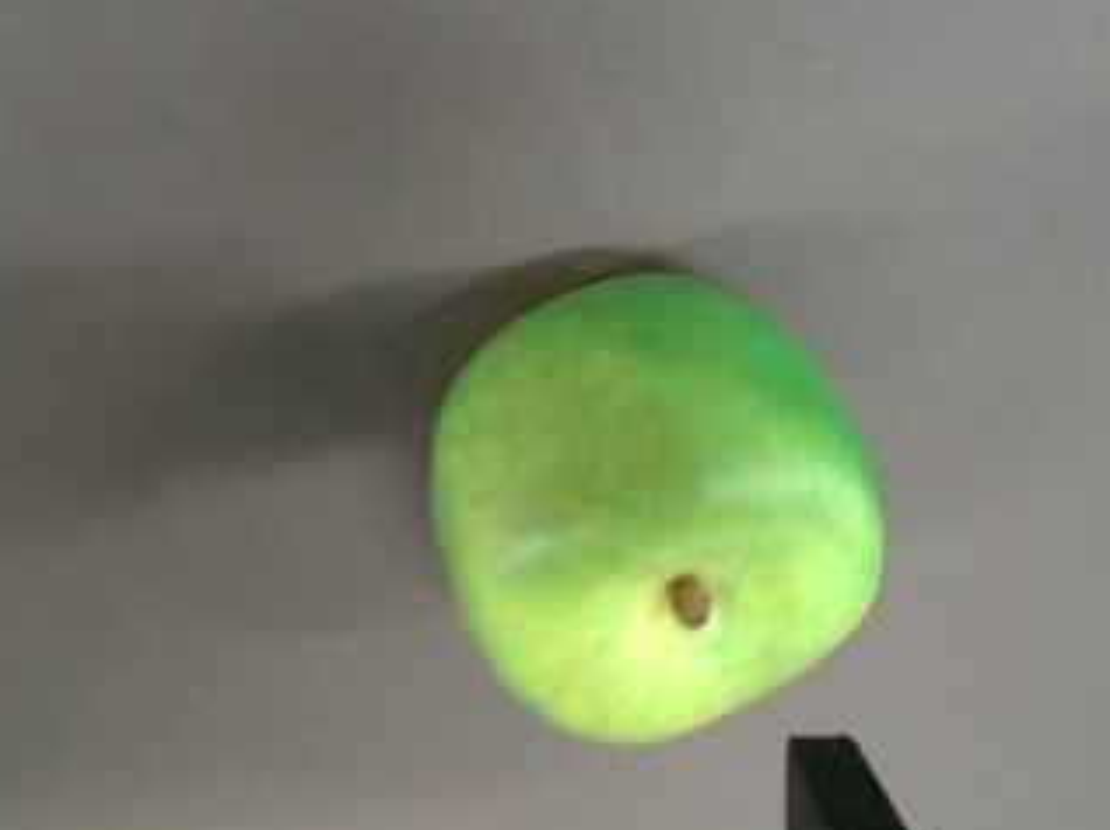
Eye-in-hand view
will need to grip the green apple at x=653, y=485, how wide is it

Approx. 7.3 cm

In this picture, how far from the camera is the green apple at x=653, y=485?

Approx. 21.7 cm

